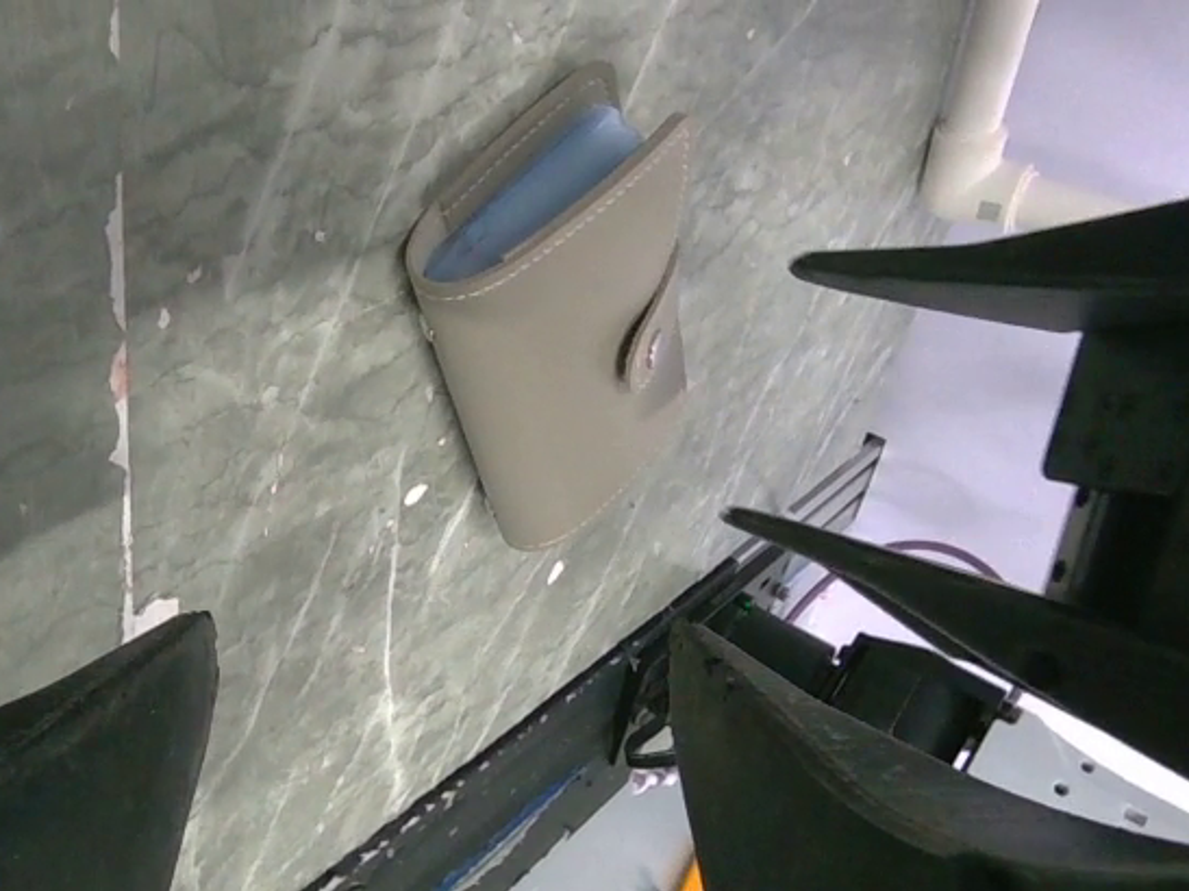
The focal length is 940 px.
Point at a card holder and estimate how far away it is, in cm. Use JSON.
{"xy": [546, 305], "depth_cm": 20.6}
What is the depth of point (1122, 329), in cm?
21.8
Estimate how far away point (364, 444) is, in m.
0.219
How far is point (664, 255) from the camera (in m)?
0.223
